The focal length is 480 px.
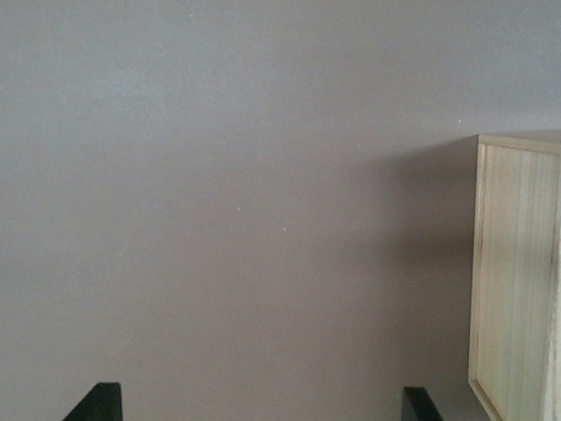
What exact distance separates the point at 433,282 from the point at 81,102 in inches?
20.24

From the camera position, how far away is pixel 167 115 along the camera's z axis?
610 millimetres

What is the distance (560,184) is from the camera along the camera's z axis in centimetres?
39.7

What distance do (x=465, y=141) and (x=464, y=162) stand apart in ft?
0.09

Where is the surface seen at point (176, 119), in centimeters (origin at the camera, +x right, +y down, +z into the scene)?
(-13.1, -11.4, 61.0)

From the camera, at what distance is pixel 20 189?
2.098 feet

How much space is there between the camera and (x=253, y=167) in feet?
2.02

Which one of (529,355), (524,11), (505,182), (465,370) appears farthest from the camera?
(465,370)

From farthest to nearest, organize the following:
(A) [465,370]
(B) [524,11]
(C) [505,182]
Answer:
(A) [465,370]
(B) [524,11]
(C) [505,182]

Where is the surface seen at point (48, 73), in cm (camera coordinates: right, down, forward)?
(-29.0, -17.2, 60.8)

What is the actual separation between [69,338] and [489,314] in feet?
1.88

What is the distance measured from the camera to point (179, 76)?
0.60m

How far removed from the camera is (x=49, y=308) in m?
0.67

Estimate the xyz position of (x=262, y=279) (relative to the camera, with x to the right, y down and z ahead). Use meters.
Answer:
(-0.025, 0.094, 0.645)

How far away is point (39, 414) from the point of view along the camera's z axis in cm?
70.4

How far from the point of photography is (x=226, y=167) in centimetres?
61.8

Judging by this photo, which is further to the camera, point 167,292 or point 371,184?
point 167,292

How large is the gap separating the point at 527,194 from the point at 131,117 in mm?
468

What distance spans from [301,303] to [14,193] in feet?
1.35

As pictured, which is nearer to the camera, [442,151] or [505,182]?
[505,182]

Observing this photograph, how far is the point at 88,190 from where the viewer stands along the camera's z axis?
63.4 centimetres

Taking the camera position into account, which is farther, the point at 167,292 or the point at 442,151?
the point at 167,292

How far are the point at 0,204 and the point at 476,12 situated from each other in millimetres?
653
